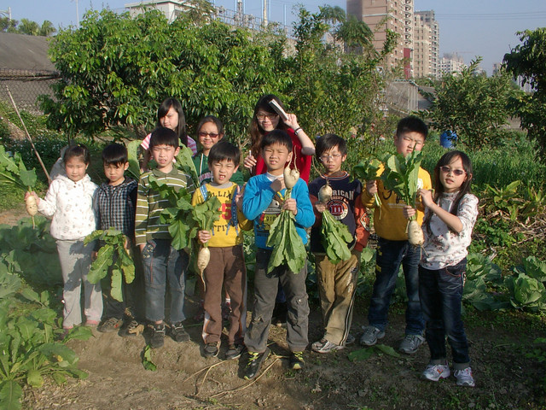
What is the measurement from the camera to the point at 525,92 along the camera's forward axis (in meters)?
7.59

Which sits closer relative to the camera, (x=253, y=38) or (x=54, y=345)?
(x=54, y=345)

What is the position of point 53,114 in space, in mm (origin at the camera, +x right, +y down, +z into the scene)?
(-4142, -1713, 8500)

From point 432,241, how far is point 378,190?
0.67 m

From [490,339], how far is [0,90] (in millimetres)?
16846

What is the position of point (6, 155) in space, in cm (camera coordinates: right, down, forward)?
(-248, -46, 419)

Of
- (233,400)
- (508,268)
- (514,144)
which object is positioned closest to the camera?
(233,400)

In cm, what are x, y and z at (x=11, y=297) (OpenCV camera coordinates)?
(-278, 98, 479)

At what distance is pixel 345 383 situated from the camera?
3.36m

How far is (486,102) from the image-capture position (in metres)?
10.3

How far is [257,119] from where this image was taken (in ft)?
13.0

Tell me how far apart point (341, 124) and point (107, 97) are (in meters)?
4.26

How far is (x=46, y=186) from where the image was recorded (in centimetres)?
980

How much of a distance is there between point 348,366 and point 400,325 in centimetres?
94

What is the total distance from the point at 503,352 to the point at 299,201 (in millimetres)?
2116

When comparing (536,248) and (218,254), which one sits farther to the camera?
(536,248)

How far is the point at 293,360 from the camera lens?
354 cm

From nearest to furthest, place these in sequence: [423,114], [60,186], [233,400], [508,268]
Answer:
[233,400], [60,186], [508,268], [423,114]

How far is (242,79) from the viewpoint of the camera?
8.79m

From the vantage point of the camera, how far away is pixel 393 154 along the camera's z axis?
3.33 m

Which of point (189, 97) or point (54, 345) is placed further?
point (189, 97)

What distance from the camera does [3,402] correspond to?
291cm

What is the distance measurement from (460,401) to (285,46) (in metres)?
9.54
